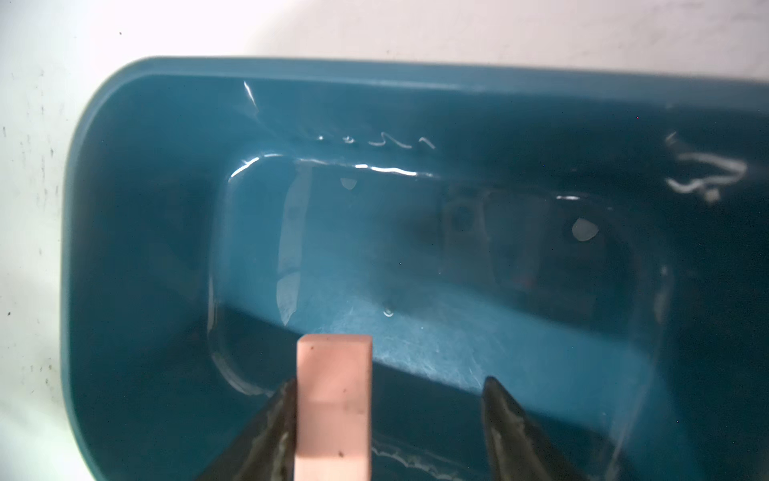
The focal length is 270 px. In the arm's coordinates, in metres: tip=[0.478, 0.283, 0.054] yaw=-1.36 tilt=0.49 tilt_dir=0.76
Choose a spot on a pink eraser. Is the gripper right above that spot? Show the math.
Pink eraser: pixel (332, 356)
Where the gripper would land: (388, 393)
Error right in the picture ≈ -0.014 m
Error up in the picture ≈ 0.016 m
Picture right, in the arm's axes = (cos(yaw), sin(yaw)) = (cos(-1.36), sin(-1.36)) = (0.209, -0.978)
Picture up, in the arm's axes = (-sin(yaw), cos(yaw)) = (0.978, 0.209)
Move = error right × picture right + error up × picture up = -0.014 × (0.209, -0.978) + 0.016 × (0.978, 0.209) = (0.013, 0.017) m
New position = tip + move = (0.478, 0.283) + (0.013, 0.017) = (0.491, 0.300) m
Distance to move = √(0.013² + 0.017²) = 0.021 m
Lined up (within 0.02 m)? 0.021 ≥ 0.02, so no
